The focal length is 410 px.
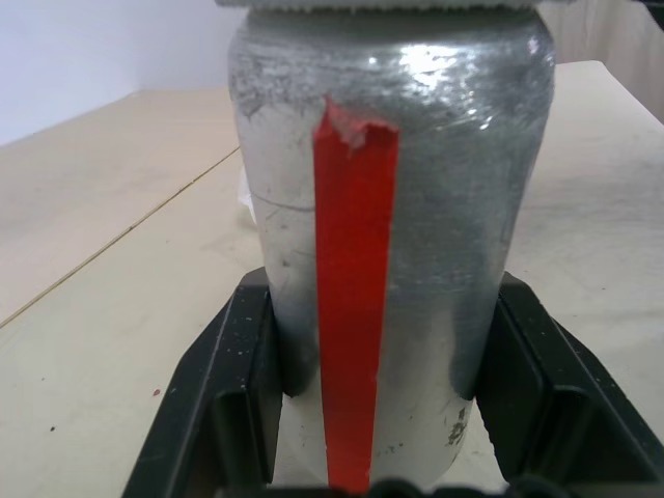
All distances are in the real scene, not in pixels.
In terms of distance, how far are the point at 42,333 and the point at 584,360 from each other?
22.1 cm

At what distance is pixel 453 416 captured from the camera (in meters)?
0.08

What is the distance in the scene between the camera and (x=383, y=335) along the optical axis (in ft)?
0.20

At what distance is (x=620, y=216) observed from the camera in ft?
0.72

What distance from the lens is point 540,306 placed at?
7.0 centimetres

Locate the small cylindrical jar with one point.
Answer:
(389, 206)

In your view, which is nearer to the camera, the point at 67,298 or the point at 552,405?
the point at 552,405

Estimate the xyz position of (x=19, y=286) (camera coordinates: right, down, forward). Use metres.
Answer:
(-0.177, 0.019, 0.228)

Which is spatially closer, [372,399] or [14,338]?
[372,399]

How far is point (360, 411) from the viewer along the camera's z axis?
71 millimetres

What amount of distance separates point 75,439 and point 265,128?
0.14m

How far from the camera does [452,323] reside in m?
0.06

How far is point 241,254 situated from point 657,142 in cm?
29.9

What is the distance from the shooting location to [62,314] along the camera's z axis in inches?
7.93

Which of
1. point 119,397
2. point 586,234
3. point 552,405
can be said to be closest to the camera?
point 552,405

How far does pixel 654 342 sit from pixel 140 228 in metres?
0.28

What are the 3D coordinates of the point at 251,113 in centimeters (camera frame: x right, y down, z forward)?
(-1.1, -2.0, 5.8)

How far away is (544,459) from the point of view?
0.07 meters
